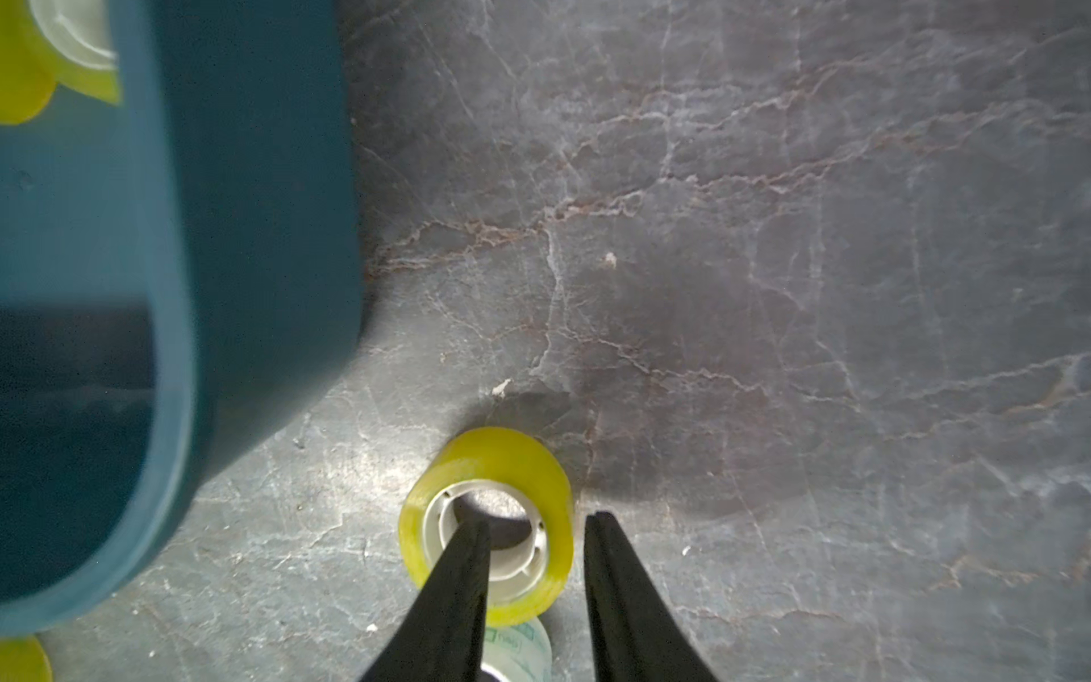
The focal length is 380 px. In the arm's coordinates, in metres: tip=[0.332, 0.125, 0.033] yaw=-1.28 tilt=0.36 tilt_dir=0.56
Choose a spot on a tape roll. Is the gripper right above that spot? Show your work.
Tape roll: at (494, 458)
Where the gripper would land: (542, 533)
Offset right in the image ≈ -0.014 m
Offset up in the image ≈ 0.018 m
Image right, in the arm's axes = (cos(yaw), sin(yaw)) = (cos(-1.28), sin(-1.28)) = (0.287, -0.958)
Image up, in the arm's axes = (-sin(yaw), cos(yaw)) = (0.958, 0.287)
Move = offset right × image right + offset up × image up = -0.014 × (0.287, -0.958) + 0.018 × (0.958, 0.287) = (0.013, 0.019) m
Goal = tip + move = (0.332, 0.125) + (0.013, 0.019) = (0.345, 0.144) m
Distance to move = √(0.013² + 0.019²) = 0.023 m
Lined up (within 0.02 m)? 0.023 ≥ 0.02, so no
